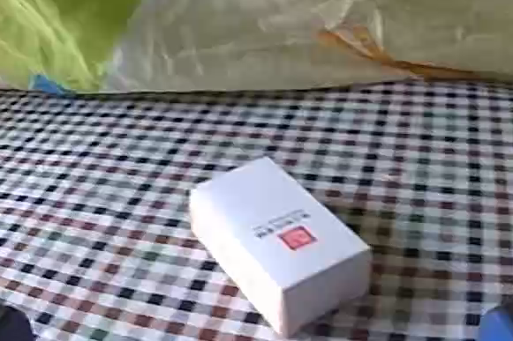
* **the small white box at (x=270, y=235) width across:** 5 cm.
